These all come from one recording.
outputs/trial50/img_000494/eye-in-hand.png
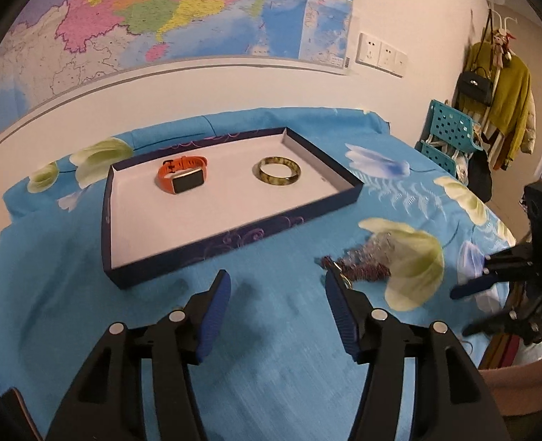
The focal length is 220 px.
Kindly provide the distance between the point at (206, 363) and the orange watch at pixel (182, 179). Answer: Approximately 19.7cm.
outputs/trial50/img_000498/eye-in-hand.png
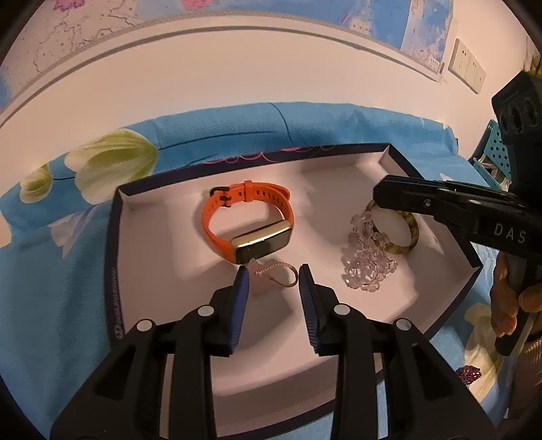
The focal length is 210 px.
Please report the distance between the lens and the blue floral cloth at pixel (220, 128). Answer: Approximately 20.3cm.
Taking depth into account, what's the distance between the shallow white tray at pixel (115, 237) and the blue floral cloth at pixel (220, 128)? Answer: Approximately 14.9cm.
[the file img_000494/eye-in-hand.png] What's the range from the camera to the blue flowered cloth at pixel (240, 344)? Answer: Approximately 14.2cm.
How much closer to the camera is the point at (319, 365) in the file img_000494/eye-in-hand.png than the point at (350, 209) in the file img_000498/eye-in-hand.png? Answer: 4.8cm.
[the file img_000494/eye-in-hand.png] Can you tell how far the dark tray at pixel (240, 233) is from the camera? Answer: Approximately 19.2cm.
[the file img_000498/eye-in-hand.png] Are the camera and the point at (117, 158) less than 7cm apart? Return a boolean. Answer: False
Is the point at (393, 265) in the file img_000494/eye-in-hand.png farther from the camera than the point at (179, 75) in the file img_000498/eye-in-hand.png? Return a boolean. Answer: True
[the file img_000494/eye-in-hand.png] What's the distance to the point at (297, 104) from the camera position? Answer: Approximately 43.2cm.
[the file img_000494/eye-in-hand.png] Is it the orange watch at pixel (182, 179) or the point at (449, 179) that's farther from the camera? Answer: The point at (449, 179).
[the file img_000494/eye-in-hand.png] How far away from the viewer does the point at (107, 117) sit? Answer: Approximately 25.4cm.
